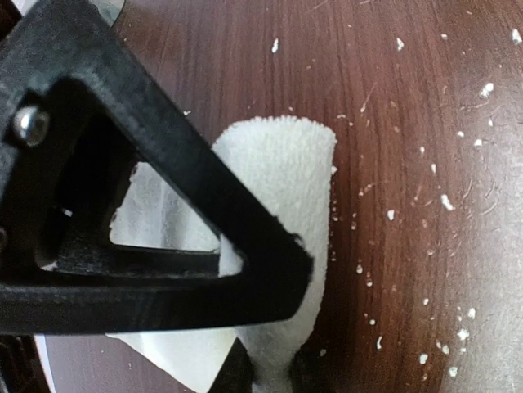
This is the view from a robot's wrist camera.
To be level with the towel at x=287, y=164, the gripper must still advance 3.1 centimetres.
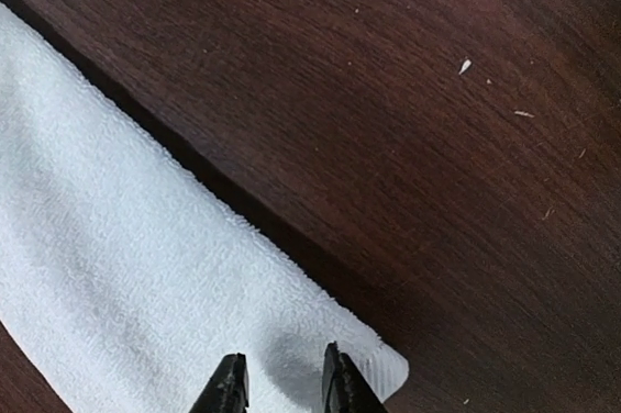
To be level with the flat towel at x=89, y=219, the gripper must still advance 3.6 centimetres.
